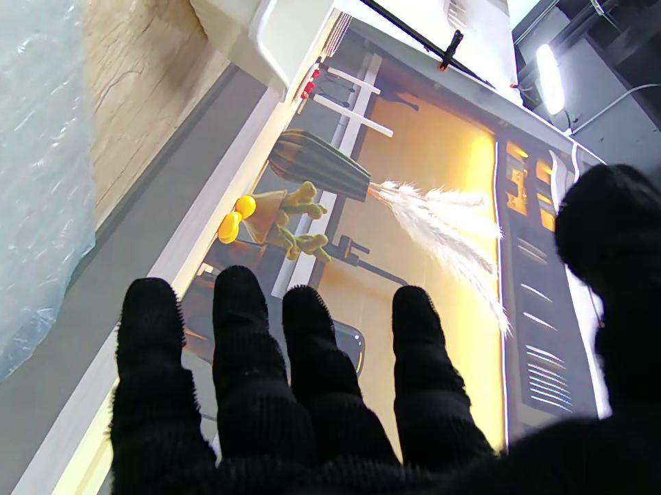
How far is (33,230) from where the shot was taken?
1.089 feet

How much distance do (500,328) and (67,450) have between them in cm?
62.8

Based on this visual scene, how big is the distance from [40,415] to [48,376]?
39 millimetres

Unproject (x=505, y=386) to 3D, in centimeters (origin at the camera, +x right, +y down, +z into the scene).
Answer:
(27.8, 22.2, 59.2)

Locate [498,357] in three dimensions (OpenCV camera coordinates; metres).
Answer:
(0.280, 0.182, 0.617)

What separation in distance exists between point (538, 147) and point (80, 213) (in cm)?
111.7

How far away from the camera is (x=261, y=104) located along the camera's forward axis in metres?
0.73

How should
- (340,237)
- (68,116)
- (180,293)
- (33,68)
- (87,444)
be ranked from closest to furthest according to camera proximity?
(33,68) < (68,116) < (87,444) < (180,293) < (340,237)

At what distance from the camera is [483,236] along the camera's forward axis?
76.7 centimetres

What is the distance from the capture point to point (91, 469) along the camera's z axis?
0.38m

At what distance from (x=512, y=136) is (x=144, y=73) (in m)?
0.97

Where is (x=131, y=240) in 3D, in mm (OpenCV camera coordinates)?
(-264, -10, 506)

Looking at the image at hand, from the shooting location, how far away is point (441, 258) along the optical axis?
2.256 feet

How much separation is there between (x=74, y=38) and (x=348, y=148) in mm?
542

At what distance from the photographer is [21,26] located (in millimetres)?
207

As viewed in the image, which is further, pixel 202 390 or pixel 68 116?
pixel 202 390

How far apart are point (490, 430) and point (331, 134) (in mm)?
588

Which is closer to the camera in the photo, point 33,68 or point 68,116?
point 33,68

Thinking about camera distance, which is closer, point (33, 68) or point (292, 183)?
point (33, 68)

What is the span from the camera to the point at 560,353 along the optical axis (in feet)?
2.22

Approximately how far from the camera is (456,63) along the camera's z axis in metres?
1.07

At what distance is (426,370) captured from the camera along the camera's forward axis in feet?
0.35

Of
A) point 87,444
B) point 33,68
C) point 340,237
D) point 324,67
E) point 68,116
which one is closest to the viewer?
point 33,68
